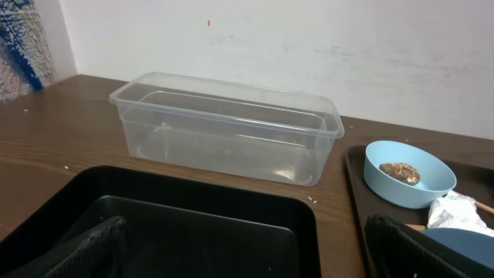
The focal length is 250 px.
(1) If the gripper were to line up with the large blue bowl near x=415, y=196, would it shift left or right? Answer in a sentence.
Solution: With respect to the fingers, the large blue bowl near x=415, y=196 is located on the right.
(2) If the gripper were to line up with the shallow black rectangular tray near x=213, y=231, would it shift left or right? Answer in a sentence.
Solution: With respect to the fingers, the shallow black rectangular tray near x=213, y=231 is located on the left.
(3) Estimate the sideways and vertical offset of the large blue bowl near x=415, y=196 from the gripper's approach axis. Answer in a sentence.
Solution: The alignment correction needed for the large blue bowl near x=415, y=196 in the gripper frame is 21.5 cm right and 13.4 cm down.
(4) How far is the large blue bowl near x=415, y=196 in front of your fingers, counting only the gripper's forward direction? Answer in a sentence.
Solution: The approach-axis offset between the TCP and the large blue bowl near x=415, y=196 is 18.5 cm.
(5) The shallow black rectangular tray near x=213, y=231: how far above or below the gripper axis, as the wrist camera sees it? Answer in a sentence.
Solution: Seen from the wrist camera, the shallow black rectangular tray near x=213, y=231 sits off the gripper axis vertically, at 14.6 cm down.
